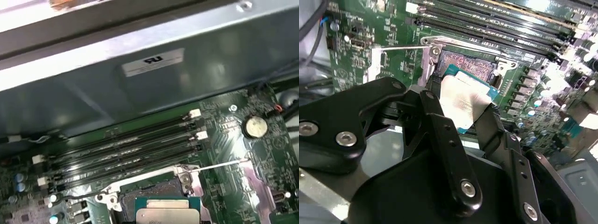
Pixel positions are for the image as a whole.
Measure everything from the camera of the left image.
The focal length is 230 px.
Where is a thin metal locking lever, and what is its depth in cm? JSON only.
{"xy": [222, 165], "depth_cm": 21.7}
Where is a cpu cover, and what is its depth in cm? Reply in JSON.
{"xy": [258, 189], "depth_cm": 16.7}
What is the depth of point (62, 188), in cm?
21.5
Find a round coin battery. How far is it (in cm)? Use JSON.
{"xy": [254, 125], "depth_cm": 21.3}
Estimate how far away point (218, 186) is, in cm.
21.5
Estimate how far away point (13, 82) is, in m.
0.073
